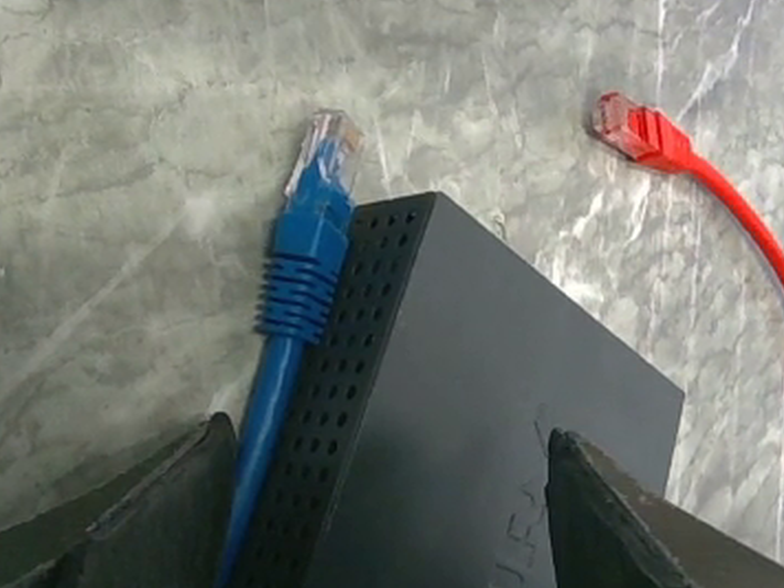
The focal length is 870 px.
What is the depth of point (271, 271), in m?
0.159
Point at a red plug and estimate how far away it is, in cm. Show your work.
Pixel: (633, 128)
Edge pixels: (634, 162), (659, 113)
Span in the image = sqrt((659 - 634)**2 + (162 - 113)**2) = 55 px
True span ~ 1.5 cm
Depth = focal length * true span / span in the image = 870 * 1.5 / 55 = 23.7 cm
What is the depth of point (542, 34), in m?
0.223
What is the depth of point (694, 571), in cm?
8.6
